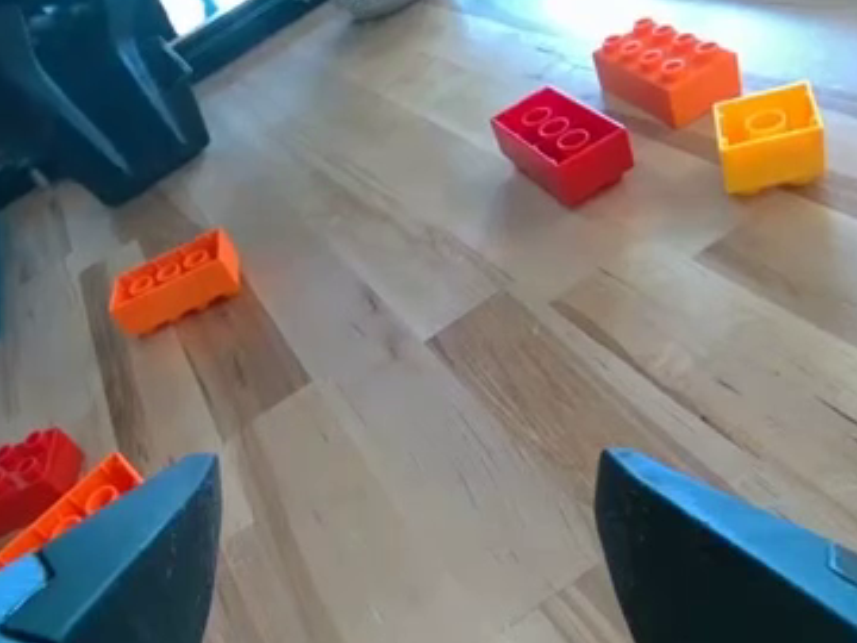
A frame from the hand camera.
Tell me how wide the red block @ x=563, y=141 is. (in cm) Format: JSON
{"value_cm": 3.6}
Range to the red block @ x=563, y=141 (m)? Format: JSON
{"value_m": 0.323}
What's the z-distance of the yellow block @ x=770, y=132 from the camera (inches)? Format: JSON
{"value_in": 10.6}
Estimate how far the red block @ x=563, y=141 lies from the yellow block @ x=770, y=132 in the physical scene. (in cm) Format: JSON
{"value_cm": 8.0}
